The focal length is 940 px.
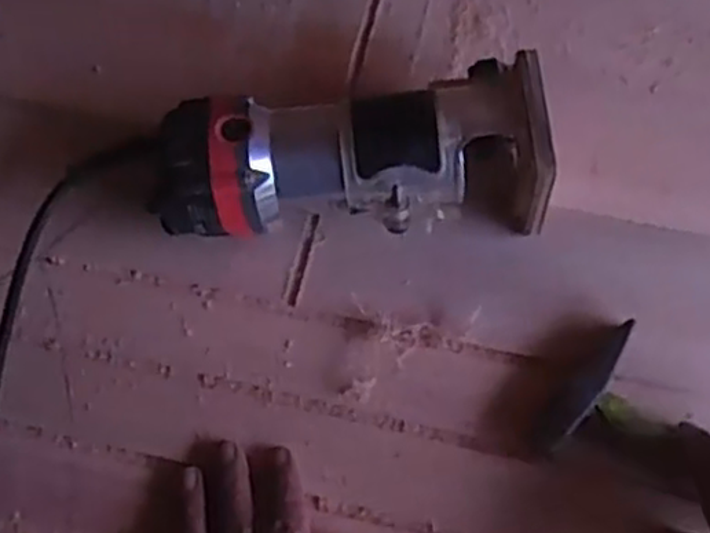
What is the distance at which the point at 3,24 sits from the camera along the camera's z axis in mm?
647

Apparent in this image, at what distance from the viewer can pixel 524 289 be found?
0.553 m

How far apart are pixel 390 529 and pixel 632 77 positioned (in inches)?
12.88

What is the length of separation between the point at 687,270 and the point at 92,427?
14.15 inches

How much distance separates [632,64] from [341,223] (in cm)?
22.1

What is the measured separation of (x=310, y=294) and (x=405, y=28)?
19.9 centimetres

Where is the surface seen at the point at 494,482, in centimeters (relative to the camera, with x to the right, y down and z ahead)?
(7.8, 12.0, 52.1)

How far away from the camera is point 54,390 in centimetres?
54.9

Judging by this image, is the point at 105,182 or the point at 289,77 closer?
the point at 105,182

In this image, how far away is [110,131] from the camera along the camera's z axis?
619 millimetres

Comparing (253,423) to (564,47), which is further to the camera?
(564,47)

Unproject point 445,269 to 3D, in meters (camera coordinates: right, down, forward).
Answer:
(0.054, 0.002, 0.564)

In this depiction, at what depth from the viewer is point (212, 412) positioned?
542 millimetres

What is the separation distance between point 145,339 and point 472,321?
19.4 centimetres

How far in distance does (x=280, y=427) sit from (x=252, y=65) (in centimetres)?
24.5

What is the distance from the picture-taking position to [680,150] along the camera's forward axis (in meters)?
0.591

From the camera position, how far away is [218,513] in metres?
0.502

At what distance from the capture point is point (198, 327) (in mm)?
560

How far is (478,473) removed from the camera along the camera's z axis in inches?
20.61

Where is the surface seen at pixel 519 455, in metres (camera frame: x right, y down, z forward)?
(0.092, 0.105, 0.523)

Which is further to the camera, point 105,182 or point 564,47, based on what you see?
point 564,47
